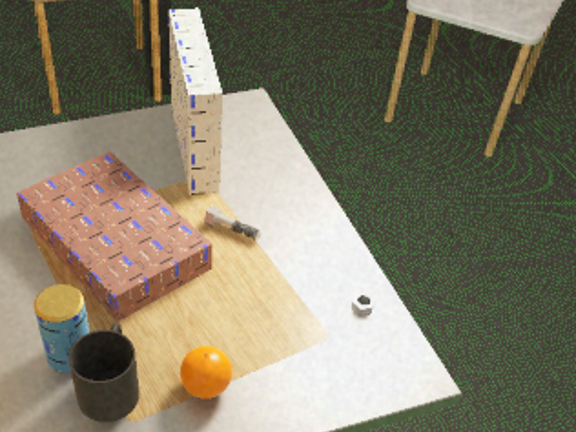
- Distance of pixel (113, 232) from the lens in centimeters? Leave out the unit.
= 116.1
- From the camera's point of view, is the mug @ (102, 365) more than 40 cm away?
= yes
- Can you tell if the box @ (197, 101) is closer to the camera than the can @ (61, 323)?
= no
